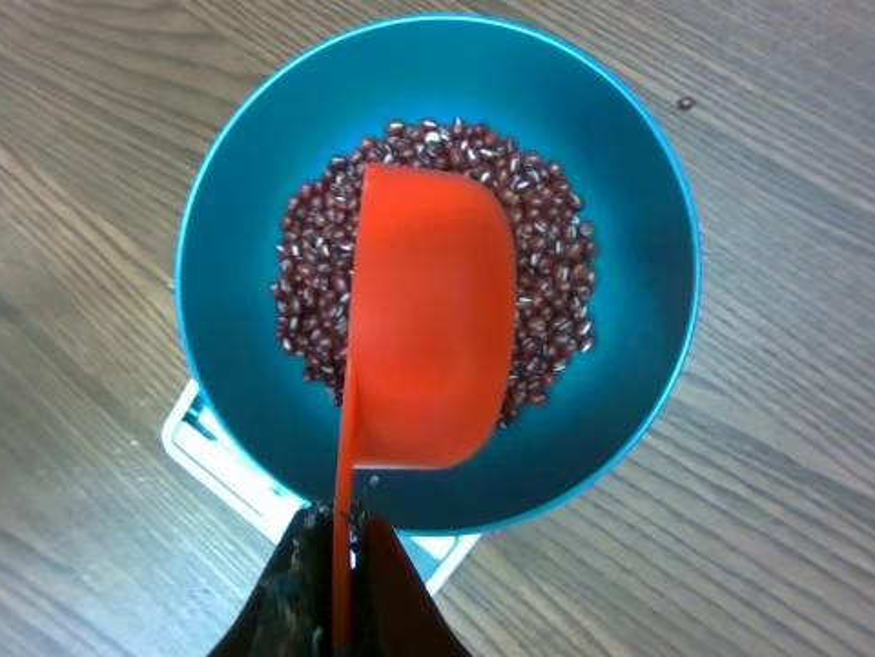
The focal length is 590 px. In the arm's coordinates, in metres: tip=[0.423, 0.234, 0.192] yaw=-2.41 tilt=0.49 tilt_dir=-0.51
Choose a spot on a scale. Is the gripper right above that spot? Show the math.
Scale: pixel (201, 446)
Where the gripper would land: (427, 411)
Gap right in the image ≈ -0.111 m
Gap up in the image ≈ -0.019 m
Image right, in the arm's axes = (cos(yaw), sin(yaw)) = (cos(-2.41), sin(-2.41)) = (-0.744, -0.668)
Image up, in the arm's axes = (-sin(yaw), cos(yaw)) = (0.668, -0.744)
Move = gap right × image right + gap up × image up = -0.111 × (-0.744, -0.668) + (-0.019) × (0.668, -0.744) = (0.070, 0.088) m
Goal = tip + move = (0.423, 0.234) + (0.070, 0.088) = (0.493, 0.322) m
Distance to move = √(0.070² + 0.088²) = 0.112 m
Lined up (within 0.02 m)? 0.112 ≥ 0.02, so no
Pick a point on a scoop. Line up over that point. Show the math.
Scoop: pixel (431, 307)
Where the gripper would land: (427, 411)
Gap right in the image ≈ 0.012 m
Gap up in the image ≈ 0.037 m
Image right, in the arm's axes = (cos(yaw), sin(yaw)) = (cos(-2.41), sin(-2.41)) = (-0.744, -0.668)
Image up, in the arm's axes = (-sin(yaw), cos(yaw)) = (0.668, -0.744)
Move = gap right × image right + gap up × image up = 0.012 × (-0.744, -0.668) + 0.037 × (0.668, -0.744) = (0.016, -0.036) m
Goal = tip + move = (0.423, 0.234) + (0.016, -0.036) = (0.439, 0.198) m
Distance to move = √(0.016² + (-0.036)²) = 0.039 m
Lined up before moving (within 0.02 m)? 0.039 ≥ 0.02, so no
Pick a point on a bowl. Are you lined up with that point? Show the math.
Bowl: pixel (443, 66)
Where the gripper would land: (427, 411)
Gap right in the image ≈ 0.011 m
Gap up in the image ≈ 0.130 m
Image right, in the arm's axes = (cos(yaw), sin(yaw)) = (cos(-2.41), sin(-2.41)) = (-0.744, -0.668)
Image up, in the arm's axes = (-sin(yaw), cos(yaw)) = (0.668, -0.744)
Move = gap right × image right + gap up × image up = 0.011 × (-0.744, -0.668) + 0.130 × (0.668, -0.744) = (0.079, -0.104) m
Goal = tip + move = (0.423, 0.234) + (0.079, -0.104) = (0.502, 0.130) m
Distance to move = √(0.079² + (-0.104)²) = 0.131 m
Lined up (within 0.02 m)? 0.131 ≥ 0.02, so no
